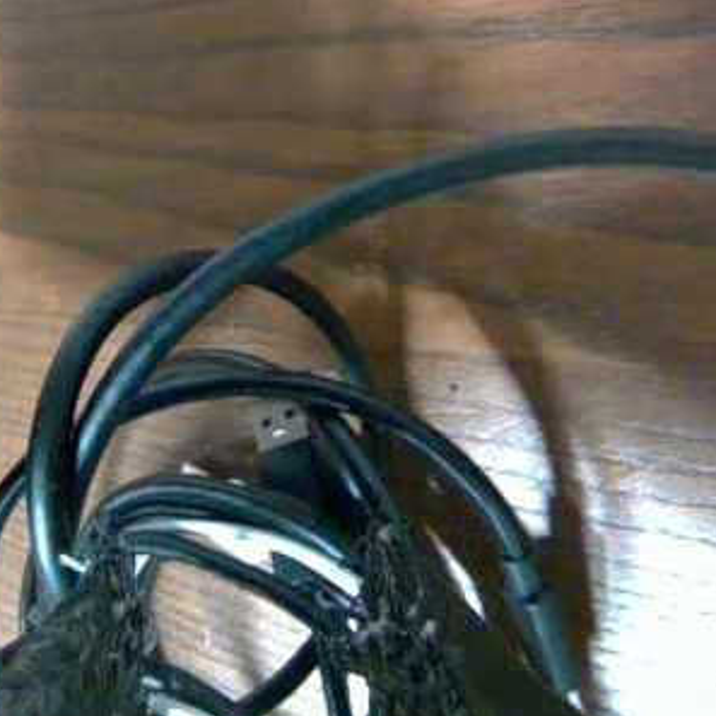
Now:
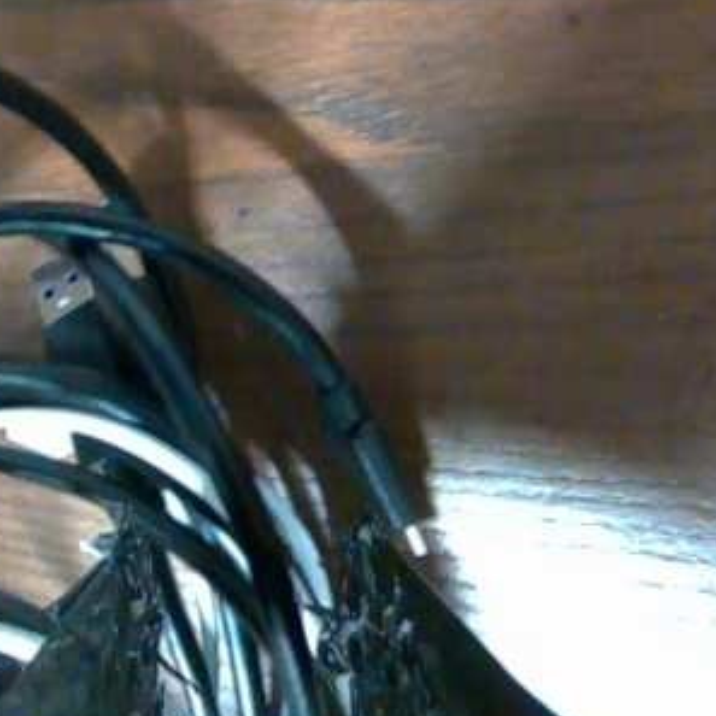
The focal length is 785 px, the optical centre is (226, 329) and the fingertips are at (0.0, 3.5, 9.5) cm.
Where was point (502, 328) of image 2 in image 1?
[686, 537]
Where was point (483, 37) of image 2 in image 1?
[702, 282]
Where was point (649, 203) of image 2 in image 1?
out of view
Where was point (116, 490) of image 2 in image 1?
[305, 603]
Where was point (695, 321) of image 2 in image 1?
out of view
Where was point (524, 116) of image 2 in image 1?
out of view
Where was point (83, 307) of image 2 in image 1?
[297, 442]
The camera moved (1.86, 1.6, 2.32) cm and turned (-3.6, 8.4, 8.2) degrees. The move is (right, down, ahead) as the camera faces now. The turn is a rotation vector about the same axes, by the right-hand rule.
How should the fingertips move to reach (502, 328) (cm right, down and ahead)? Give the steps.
Match in image 1: (686, 537)
Lens distortion: small
With the camera's turn undone = (686, 537) rotated by (3.6, -8.4, -8.2) degrees = (558, 418)
Disparity in y = 418 − 328 = 90 px
Pixels from centre = 418 − 329 = 89 px
Depth = (focal length × move down − pixels from centre × move ahead) ÷ disparity = (785 × 1.6 − 89 × 2.32) ÷ 90 = (1256 − 206.48) ÷ 90 = 1049.52 ÷ 90 = 11.7 cm
Right of the camera = (x − centre x) × depth ÷ focal length = (502 − 226) × 11.7 ÷ 785 = 4.1 cm
Down from the camera = (y − centre y) × depth ÷ focal length = (328 − 329) × 11.7 ÷ 785 = 0.0 cm
From the fingertips = (right, down, depth) − fingertips = (4.1, 0.0, 11.7) − (0.0, 3.5, 9.5) = (4.1, -3.5, 2.2) cm
Between the fingers? no
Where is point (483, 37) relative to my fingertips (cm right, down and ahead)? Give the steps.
Match in image 1: (702, 282)
Lens distortion: small
With the camera's turn undone = (702, 282) rotated by (3.6, -8.4, -8.2) degrees = (546, 182)
Disparity in y = 182 − 37 = 145 px
Pixels from centre = 182 − 329 = -147 px
Depth = (focal length × move down − pixels from centre × move ahead) ÷ disparity = (785 × 1.6 − (-147) × 2.32) ÷ 145 = (1256 − (-341.04)) ÷ 145 = 1597.04 ÷ 145 = 11.0 cm
Right of the camera = (x − centre x) × depth ÷ focal length = (483 − 226) × 11.0 ÷ 785 = 3.6 cm
Down from the camera = (y − centre y) × depth ÷ focal length = (37 − 329) × 11.0 ÷ 785 = -4.1 cm
From the fingertips = (right, down, depth) − fingertips = (3.6, -4.1, 11.0) − (0.0, 3.5, 9.5) = (3.6, -7.6, 1.5) cm
Between the fingers? no
